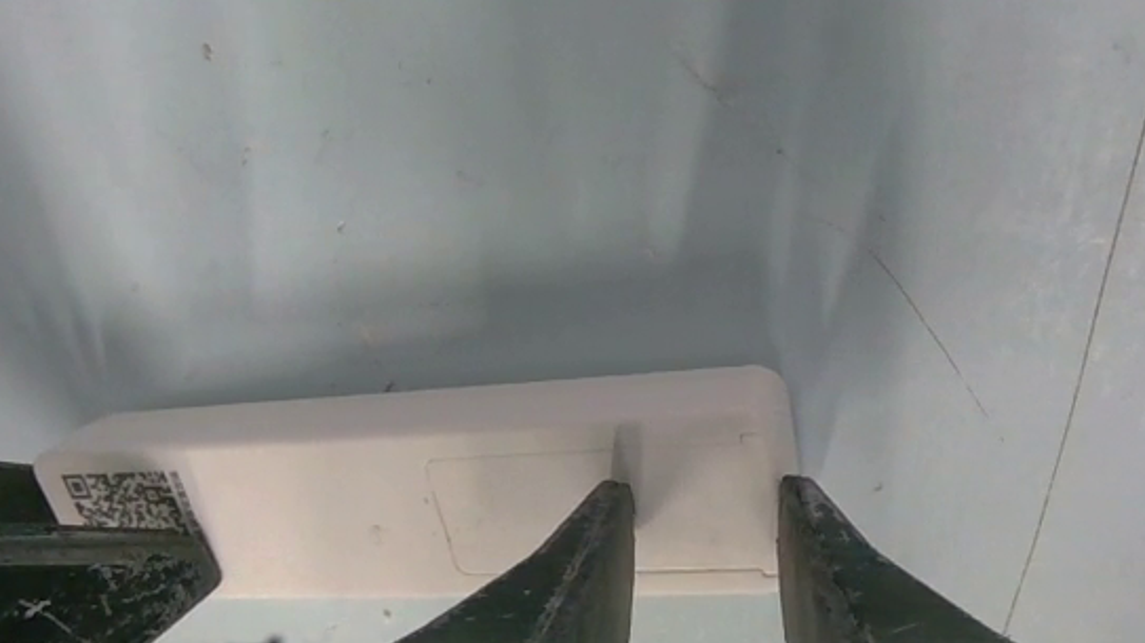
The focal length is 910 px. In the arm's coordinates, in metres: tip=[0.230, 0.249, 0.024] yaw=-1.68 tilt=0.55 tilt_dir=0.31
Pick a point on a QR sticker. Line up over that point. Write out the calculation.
QR sticker: at (138, 500)
Spot straight below the gripper: (704, 498)
Offset right in the image ≈ -0.107 m
Offset up in the image ≈ -0.011 m
Image right, in the arm's axes = (cos(yaw), sin(yaw)) = (cos(-1.68), sin(-1.68)) = (-0.109, -0.994)
Image up, in the arm's axes = (-sin(yaw), cos(yaw)) = (0.994, -0.109)
Move = offset right * image right + offset up * image up = -0.107 * (-0.109, -0.994) + (-0.011) * (0.994, -0.109) = (0.001, 0.108) m
Target = tip + move = (0.230, 0.249) + (0.001, 0.108) = (0.231, 0.357) m
Length of the move = sqrt(0.001^2 + 0.108^2) = 0.108 m
Already lined up (within 0.02 m)? 0.108 >= 0.02, so no
